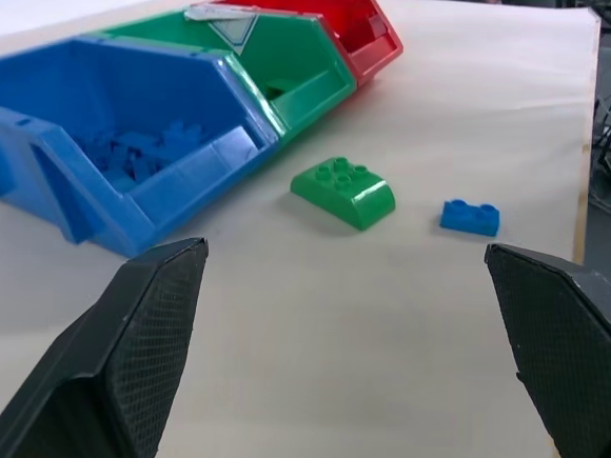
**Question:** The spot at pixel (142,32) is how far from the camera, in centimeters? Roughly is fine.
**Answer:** about 34 centimeters

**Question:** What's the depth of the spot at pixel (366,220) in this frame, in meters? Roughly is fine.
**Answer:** about 0.24 meters

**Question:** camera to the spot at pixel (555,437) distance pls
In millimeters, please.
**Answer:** about 72 millimeters

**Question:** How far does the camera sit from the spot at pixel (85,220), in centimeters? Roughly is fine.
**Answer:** about 22 centimeters

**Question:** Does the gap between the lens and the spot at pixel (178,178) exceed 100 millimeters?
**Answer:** yes

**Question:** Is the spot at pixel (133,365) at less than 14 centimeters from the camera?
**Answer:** yes

